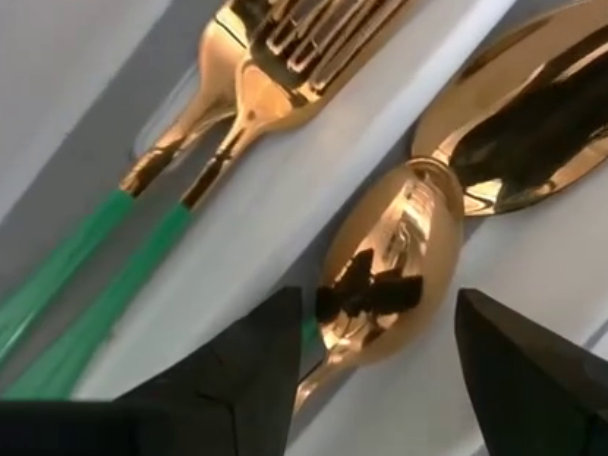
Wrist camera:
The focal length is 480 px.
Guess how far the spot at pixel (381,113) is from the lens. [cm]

8.3

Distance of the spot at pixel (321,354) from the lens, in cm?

12.0

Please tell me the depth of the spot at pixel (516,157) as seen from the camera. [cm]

10.3

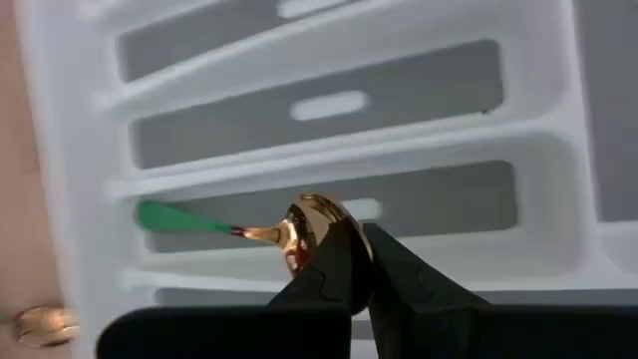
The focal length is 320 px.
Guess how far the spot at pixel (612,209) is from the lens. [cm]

14.3

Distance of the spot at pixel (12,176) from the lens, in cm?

25.2

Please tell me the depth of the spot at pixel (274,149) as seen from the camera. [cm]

18.3

